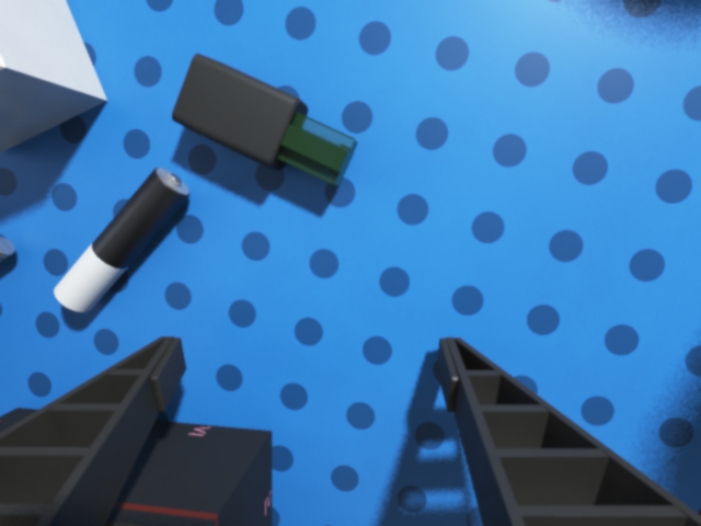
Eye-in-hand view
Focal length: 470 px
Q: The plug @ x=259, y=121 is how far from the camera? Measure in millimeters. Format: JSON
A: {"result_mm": 107}
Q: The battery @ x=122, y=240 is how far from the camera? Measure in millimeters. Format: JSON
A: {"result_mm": 118}
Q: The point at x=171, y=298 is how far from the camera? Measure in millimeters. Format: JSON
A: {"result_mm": 129}
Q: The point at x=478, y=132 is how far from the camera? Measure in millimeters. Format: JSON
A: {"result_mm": 112}
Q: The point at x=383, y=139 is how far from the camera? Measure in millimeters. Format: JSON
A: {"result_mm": 115}
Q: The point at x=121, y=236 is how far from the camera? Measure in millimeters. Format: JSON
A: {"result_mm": 117}
